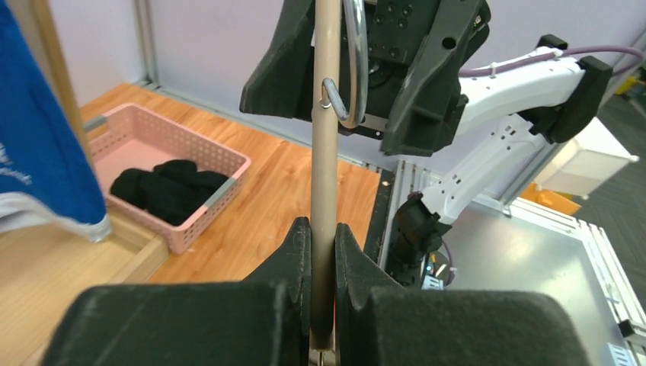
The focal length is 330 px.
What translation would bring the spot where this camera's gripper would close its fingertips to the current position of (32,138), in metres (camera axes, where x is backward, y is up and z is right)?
(-0.046, 0.047, -0.177)

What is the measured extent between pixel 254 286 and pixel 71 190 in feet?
0.786

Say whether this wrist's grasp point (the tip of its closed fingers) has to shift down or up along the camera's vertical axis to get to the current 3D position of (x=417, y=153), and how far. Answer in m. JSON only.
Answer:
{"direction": "up", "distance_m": 0.038}

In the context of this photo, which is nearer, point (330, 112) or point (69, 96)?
point (330, 112)

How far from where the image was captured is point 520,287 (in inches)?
26.62

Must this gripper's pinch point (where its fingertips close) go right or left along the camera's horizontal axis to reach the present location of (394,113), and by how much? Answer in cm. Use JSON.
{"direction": "right", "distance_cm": 3.0}

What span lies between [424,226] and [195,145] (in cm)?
46.8

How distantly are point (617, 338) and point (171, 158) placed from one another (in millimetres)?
978

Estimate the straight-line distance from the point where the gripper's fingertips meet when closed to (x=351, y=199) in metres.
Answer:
0.597

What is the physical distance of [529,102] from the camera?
39.2 cm

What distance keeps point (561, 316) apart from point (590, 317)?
856 mm

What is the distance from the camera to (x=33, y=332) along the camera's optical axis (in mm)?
421

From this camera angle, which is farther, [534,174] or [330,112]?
[534,174]

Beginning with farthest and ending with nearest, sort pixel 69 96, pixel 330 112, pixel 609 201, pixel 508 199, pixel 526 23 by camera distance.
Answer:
pixel 609 201 → pixel 508 199 → pixel 526 23 → pixel 69 96 → pixel 330 112

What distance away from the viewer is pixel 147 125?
2.230ft

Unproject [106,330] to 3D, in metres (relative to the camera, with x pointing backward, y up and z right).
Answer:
(-0.032, -0.014, -0.022)

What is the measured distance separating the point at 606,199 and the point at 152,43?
3.120 m

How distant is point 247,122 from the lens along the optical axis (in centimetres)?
90.5

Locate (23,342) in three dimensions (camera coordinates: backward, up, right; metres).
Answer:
(-0.412, -0.197, -0.386)

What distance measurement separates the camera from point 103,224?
0.234m

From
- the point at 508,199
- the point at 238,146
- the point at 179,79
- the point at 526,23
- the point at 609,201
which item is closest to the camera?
the point at 526,23

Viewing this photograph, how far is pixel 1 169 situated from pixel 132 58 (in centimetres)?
75.7

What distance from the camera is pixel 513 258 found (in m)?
0.732

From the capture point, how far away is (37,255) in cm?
48.9

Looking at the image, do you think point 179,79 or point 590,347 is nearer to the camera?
point 590,347

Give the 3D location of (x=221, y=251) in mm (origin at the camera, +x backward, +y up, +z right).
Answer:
(-574, -113, -188)

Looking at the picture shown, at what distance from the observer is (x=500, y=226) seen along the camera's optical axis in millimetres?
799
